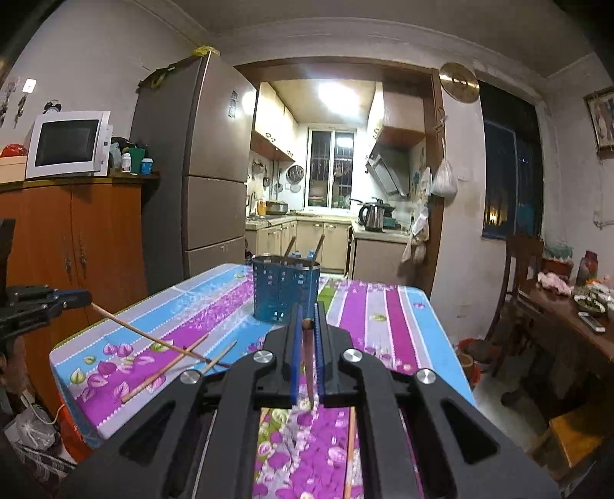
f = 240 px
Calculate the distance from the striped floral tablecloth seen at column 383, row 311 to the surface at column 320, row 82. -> 2.48 metres
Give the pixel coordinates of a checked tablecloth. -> no checked tablecloth in this image
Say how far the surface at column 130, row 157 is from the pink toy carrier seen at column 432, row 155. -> not in the image
